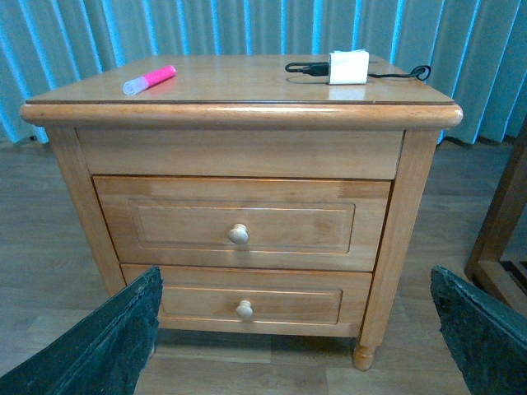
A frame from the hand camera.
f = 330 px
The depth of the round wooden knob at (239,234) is 41.5 cm.
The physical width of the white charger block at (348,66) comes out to 4.6 cm.
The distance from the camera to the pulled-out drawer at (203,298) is 51.2 cm.
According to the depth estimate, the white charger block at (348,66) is 39.3 cm from the camera.
